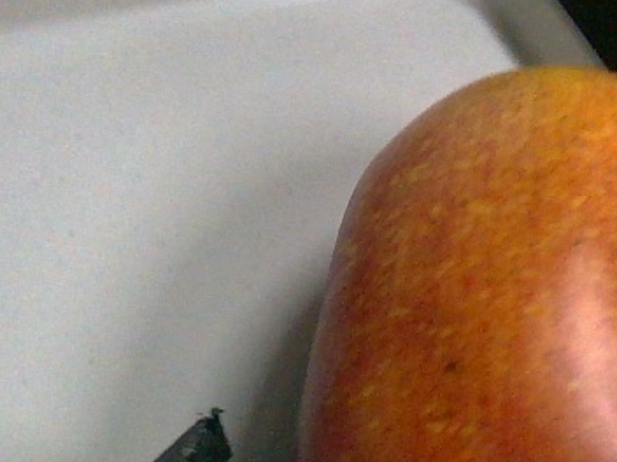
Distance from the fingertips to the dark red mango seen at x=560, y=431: 3.9 cm.
